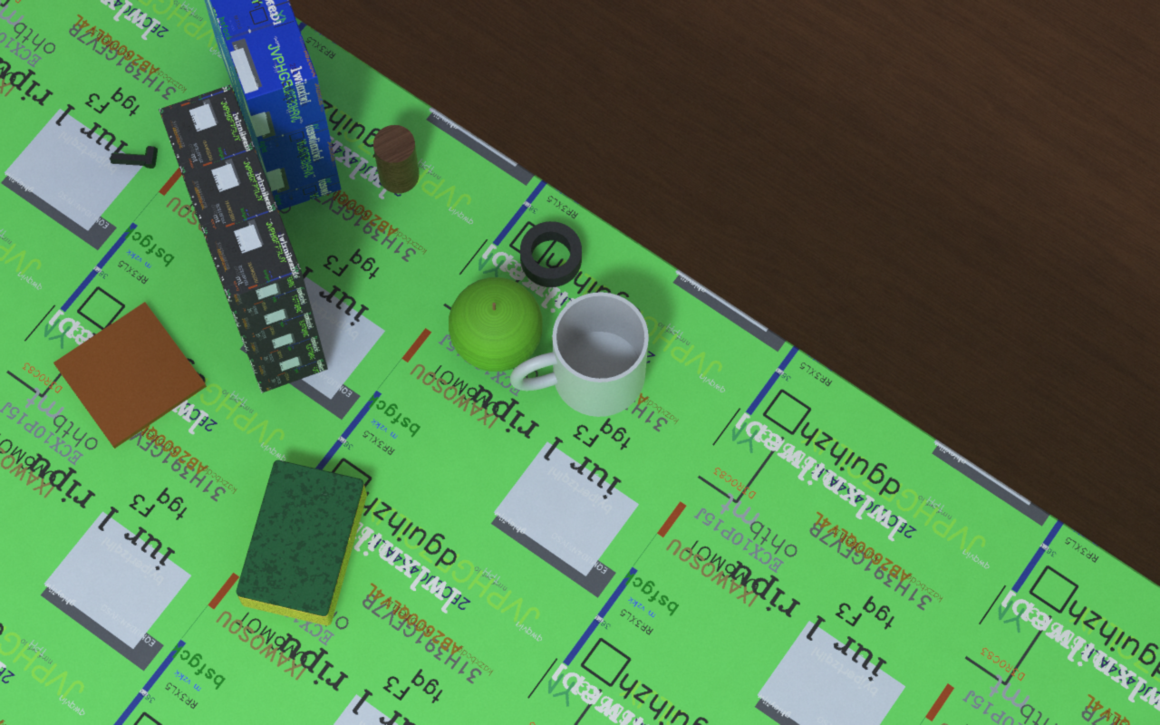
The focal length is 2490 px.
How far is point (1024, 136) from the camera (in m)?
2.990
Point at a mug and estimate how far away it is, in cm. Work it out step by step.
Location: (593, 355)
Opposite edges: (568, 404), (609, 294)
Apparent span = sqrt((609 - 568)^2 + (404 - 294)^2) = 117 px
Actual span ≈ 9.5 cm
Depth = focal length * actual span / apparent span = 2490 * 9.5 / 117 = 202.2 cm
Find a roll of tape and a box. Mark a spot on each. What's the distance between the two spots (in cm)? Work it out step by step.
Roll of tape: at (551, 235), depth ≈ 201.6 cm
Box: at (277, 96), depth ≈ 185.1 cm
Offset across the image ≈ 22.3 cm
Depth offset = 201.6 - 185.1 = 16.5 cm
Distance = sqrt(offset across the image^2 + depth offset^2) = sqrt(22.3^2 + 16.5^2) = 27.7 cm
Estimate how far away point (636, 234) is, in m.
2.945
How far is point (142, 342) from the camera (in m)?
1.989
